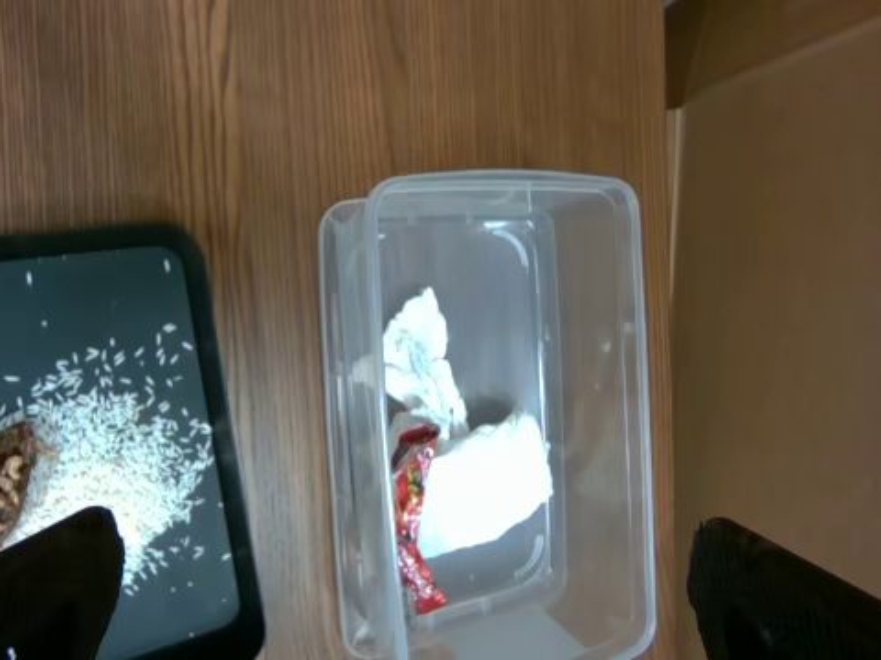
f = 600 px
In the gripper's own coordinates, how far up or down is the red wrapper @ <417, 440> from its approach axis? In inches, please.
Shift 6 inches down.
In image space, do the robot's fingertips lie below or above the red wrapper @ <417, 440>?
In the frame, the robot's fingertips are below the red wrapper @ <417, 440>.
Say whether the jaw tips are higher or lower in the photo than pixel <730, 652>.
The jaw tips are higher in the photo.
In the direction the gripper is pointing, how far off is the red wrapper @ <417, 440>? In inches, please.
Something like 9 inches.
